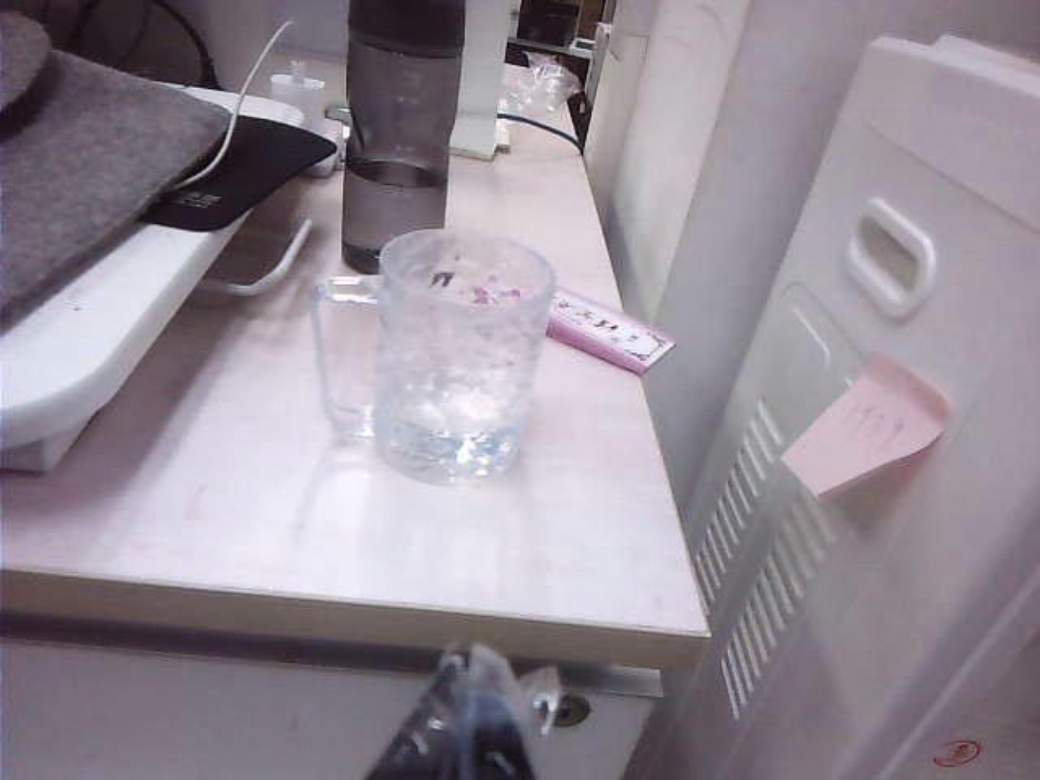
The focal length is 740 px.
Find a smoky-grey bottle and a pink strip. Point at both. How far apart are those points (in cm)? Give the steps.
Smoky-grey bottle: at (402, 132), depth ~ 46.6 cm
Pink strip: at (603, 332), depth ~ 48.3 cm
Offset in the image plane ~ 17.9 cm
Depth offset = 48.3 - 46.6 = 1.7 cm
Distance = sqrt(offset in the image plane**2 + depth offset**2) = sqrt(17.9**2 + 1.7**2) = 18.0 cm
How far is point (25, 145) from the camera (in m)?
0.409
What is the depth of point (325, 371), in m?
0.409
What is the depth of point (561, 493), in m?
0.357
